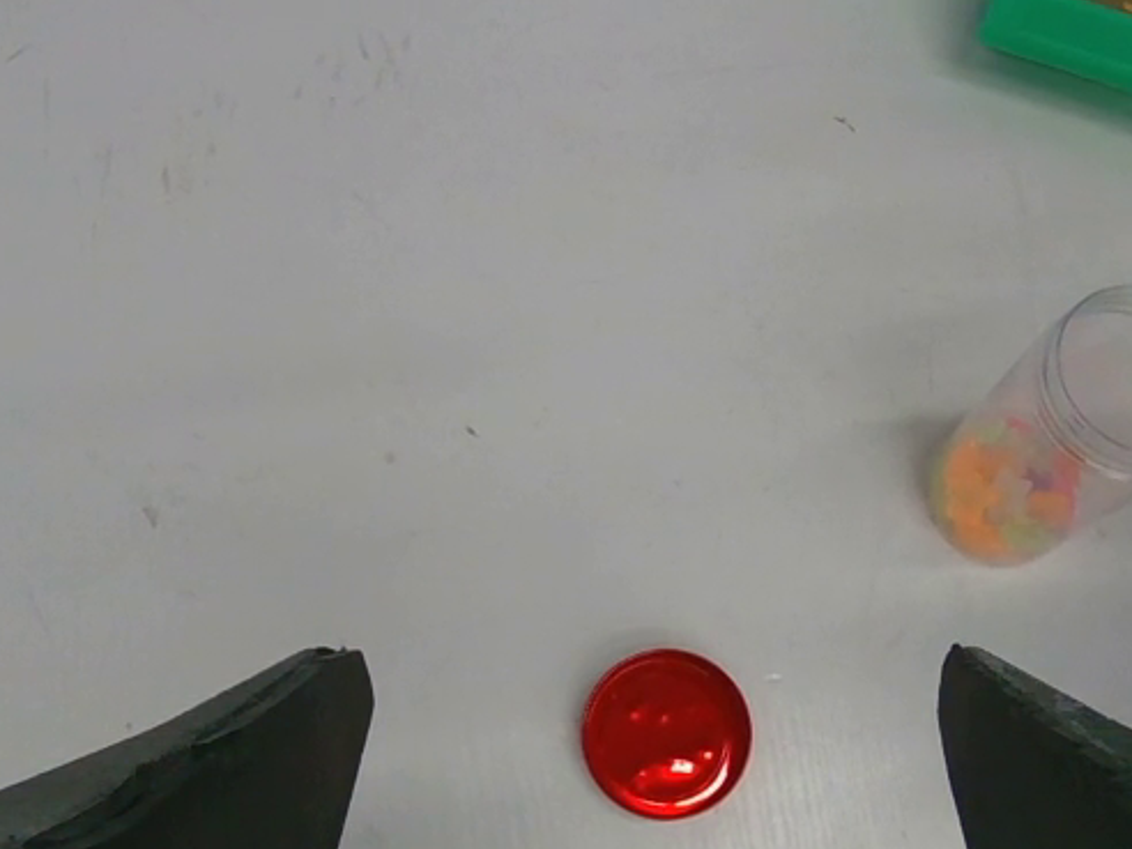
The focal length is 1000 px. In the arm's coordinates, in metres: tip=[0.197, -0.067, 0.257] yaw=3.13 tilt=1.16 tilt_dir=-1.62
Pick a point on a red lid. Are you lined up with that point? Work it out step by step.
Red lid: at (668, 721)
Where the gripper would land, going straight down: (602, 767)
Gap right in the picture: about 0.025 m
Gap up in the picture: about 0.017 m
Picture right, in the arm's axes = (cos(yaw), sin(yaw)) = (cos(3.13), sin(3.13)) = (-1.000, 0.012)
Picture up, in the arm's axes = (-sin(yaw), cos(yaw)) = (-0.012, -1.000)
Move = gap right * picture right + gap up * picture up = 0.025 * (-1.000, 0.012) + 0.017 * (-0.012, -1.000) = (-0.025, -0.017) m
Goal = tip + move = (0.197, -0.067) + (-0.025, -0.017) = (0.172, -0.084) m
Length of the move = sqrt((-0.025)^2 + (-0.017)^2) = 0.030 m
Lined up (within 0.02 m)? 0.030 >= 0.02, so no
